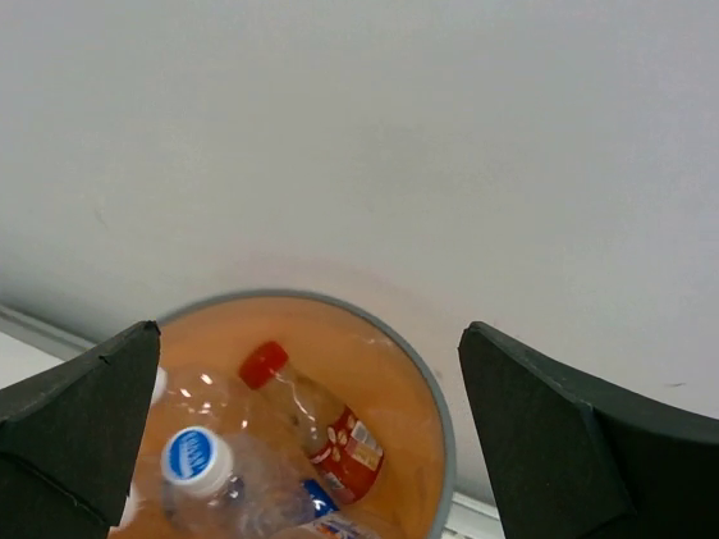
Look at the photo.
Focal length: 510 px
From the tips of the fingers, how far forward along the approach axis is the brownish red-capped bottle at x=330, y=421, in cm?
8.6
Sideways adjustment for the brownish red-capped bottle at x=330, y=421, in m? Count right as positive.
+0.013
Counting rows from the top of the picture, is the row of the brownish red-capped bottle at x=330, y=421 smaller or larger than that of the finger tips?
larger
